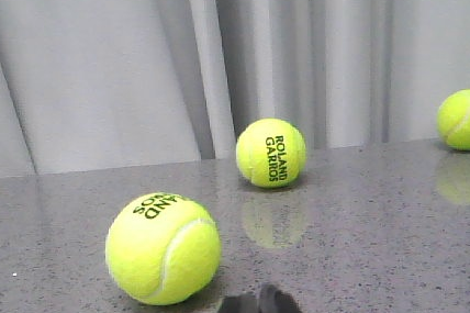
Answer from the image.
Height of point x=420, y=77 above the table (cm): 7
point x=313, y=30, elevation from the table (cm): 14
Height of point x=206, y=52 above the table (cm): 12
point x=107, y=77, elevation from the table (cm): 11
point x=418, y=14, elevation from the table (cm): 14
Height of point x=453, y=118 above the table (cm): 4
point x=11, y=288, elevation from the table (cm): 0
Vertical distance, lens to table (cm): 17
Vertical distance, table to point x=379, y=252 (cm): 0
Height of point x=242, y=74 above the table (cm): 9
